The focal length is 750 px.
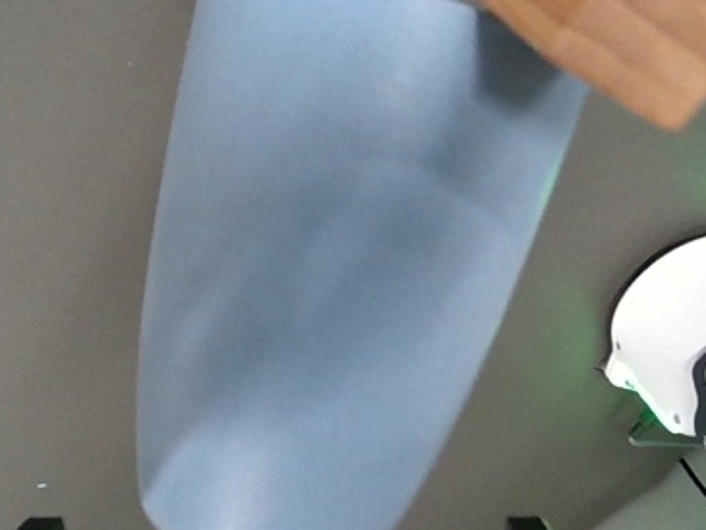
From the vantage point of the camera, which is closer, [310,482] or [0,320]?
[310,482]

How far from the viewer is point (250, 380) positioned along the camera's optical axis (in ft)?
0.428

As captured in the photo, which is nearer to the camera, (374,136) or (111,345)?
(374,136)

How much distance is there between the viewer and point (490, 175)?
0.127 metres

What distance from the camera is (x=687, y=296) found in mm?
561

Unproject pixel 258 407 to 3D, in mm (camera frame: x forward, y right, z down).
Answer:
(130, -17, 25)

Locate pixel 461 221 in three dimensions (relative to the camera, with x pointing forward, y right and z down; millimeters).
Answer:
(127, 18, -7)

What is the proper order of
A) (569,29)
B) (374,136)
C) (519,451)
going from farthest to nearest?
(519,451)
(374,136)
(569,29)

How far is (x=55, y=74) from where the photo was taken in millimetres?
418

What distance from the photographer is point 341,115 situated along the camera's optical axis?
0.120 metres

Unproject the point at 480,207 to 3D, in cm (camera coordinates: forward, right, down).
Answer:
(12.8, 2.1, -1.0)

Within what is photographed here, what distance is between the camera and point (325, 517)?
13.4cm

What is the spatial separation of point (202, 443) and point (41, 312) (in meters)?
0.421

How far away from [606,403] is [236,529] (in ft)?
2.053

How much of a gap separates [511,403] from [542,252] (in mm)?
166

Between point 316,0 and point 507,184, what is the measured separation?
44mm

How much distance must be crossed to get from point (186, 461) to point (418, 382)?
45 millimetres

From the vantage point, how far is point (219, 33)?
0.437 ft

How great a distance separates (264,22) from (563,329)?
545mm

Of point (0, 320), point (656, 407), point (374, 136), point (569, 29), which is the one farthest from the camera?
point (656, 407)

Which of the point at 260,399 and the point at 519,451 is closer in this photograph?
the point at 260,399

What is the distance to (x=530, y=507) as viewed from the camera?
77.9cm

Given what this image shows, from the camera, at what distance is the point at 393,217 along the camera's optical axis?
12.3cm
